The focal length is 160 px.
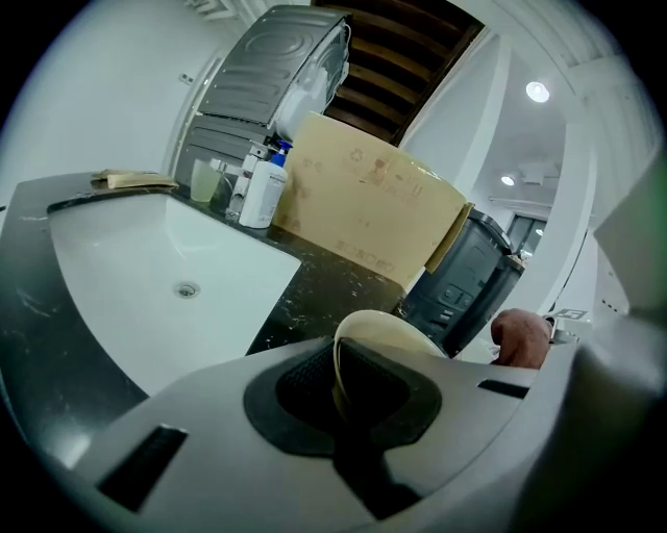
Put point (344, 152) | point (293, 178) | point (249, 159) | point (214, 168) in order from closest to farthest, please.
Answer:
point (214, 168), point (249, 159), point (344, 152), point (293, 178)

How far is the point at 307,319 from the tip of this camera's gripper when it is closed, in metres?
0.072

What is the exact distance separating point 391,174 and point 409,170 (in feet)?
0.164

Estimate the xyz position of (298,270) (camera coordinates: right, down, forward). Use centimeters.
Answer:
(-6.0, 1.1, 26.3)

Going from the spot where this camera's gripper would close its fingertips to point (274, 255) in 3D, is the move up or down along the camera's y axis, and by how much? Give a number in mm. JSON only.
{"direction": "up", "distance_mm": 70}

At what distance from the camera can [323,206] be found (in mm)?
413

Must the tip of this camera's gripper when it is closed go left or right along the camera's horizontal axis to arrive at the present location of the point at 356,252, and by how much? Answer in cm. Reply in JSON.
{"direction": "right", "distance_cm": 6.1}

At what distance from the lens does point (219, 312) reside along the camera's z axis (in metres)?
0.255

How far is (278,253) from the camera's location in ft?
1.028

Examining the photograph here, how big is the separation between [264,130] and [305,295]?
0.734 metres

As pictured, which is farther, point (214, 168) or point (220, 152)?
point (220, 152)

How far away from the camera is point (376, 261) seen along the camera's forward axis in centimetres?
47.8

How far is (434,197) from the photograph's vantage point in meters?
0.378

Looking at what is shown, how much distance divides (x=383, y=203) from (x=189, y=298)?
1.687 feet

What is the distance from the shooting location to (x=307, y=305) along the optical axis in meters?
0.192

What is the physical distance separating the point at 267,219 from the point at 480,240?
3.534 feet

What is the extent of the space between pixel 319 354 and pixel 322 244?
1.280 feet

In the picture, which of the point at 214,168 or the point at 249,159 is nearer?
the point at 214,168

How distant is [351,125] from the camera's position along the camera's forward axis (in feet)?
4.902

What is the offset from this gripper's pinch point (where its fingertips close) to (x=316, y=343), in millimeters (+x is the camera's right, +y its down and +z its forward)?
(-20, 0, -11)

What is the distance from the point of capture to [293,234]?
0.426 metres

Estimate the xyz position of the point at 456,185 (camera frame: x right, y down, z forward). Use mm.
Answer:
(520, -330, 528)

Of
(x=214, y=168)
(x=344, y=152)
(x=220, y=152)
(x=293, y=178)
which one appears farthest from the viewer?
(x=220, y=152)

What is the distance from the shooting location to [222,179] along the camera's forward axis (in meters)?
0.348

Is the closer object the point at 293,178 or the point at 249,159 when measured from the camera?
the point at 249,159

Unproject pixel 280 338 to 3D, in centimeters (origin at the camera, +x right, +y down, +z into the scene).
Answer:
(-4.8, 6.8, 13.1)

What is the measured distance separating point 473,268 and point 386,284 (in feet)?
2.619
